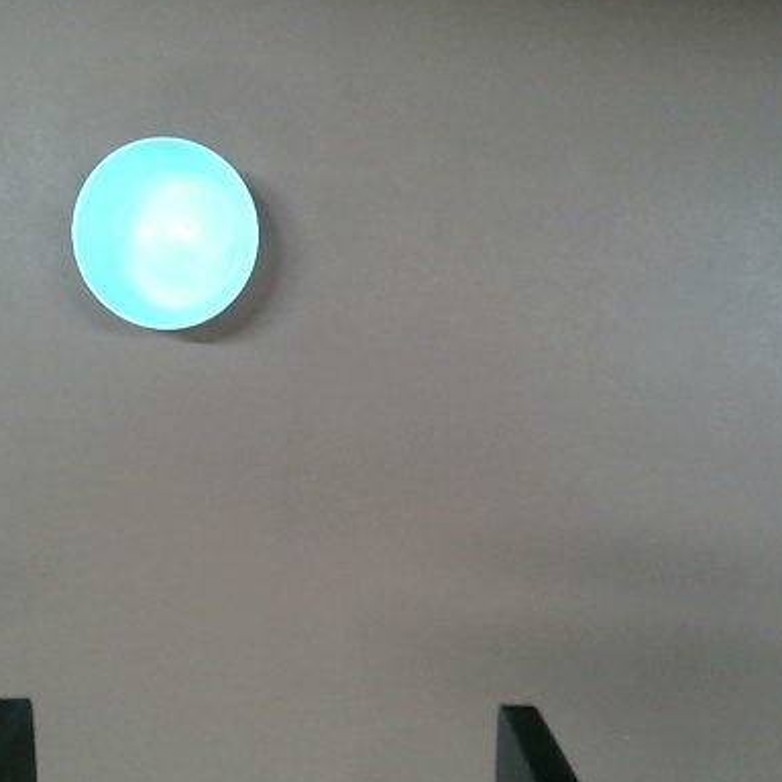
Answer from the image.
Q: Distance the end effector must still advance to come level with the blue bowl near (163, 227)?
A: About 39.2 centimetres
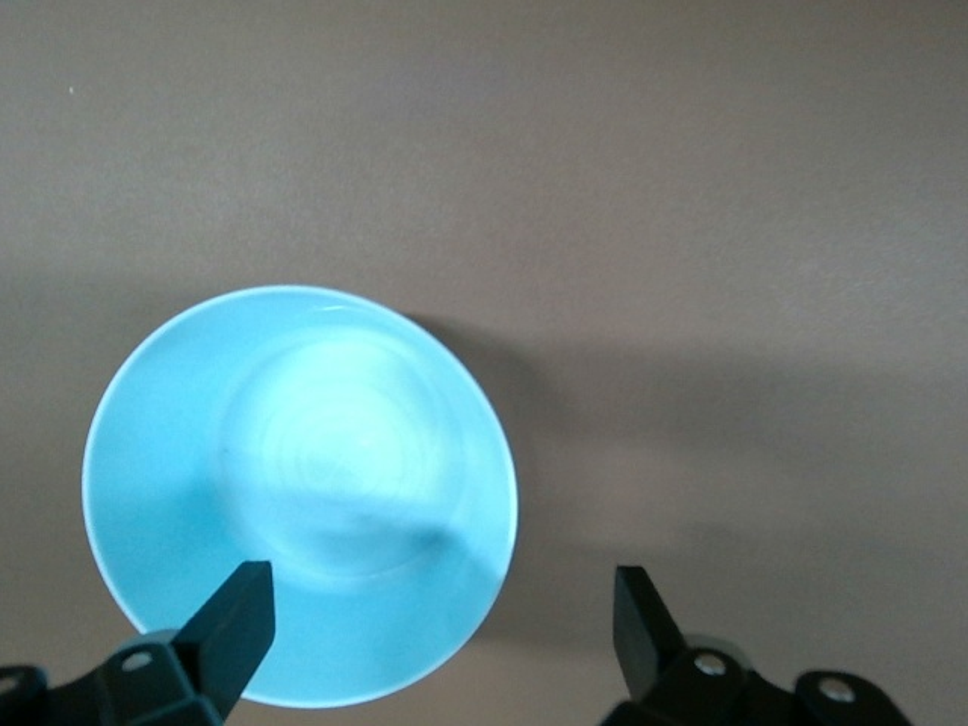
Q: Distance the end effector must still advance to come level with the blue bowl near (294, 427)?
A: About 3.5 centimetres
